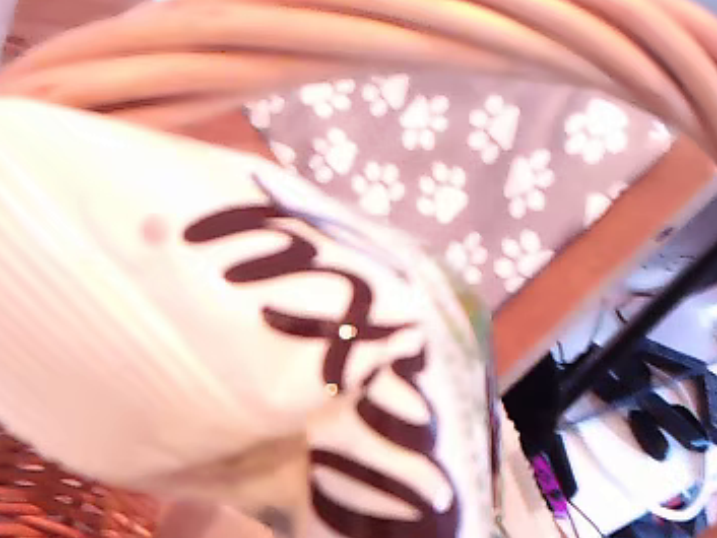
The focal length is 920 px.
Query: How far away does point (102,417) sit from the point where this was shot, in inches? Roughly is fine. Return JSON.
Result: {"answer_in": 4}
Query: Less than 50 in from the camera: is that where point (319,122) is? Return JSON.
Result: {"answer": true}
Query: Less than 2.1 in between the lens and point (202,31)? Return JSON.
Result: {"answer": false}
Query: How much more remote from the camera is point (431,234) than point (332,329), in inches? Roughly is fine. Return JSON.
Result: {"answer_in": 18}
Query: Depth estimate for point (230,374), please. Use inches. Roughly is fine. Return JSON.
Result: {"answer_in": 4}
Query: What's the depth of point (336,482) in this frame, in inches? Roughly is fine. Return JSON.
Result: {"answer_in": 3}
